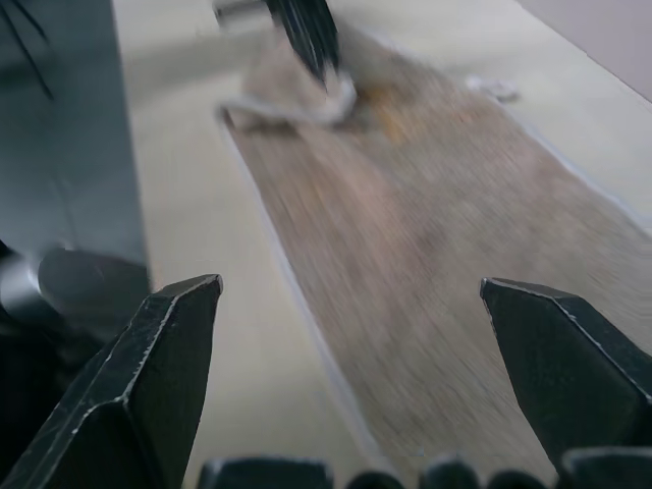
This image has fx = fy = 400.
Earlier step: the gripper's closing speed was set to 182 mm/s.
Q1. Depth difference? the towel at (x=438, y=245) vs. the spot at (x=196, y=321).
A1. about 14 cm

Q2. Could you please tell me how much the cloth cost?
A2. I can't tell the cloth's price from a photo.

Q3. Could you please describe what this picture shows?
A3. A blurry wrist-camera view shows a brownish cloth with pale edges lying on a cream-coloured surface, with dark gripper jaws in the foreground and another dark object touching the cloth's far end.

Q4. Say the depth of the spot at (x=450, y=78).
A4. about 31 cm

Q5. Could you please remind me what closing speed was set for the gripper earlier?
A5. The gripper's closing speed was set to 182 mm/s.

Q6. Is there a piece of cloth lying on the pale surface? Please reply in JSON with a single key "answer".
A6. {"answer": "yes"}

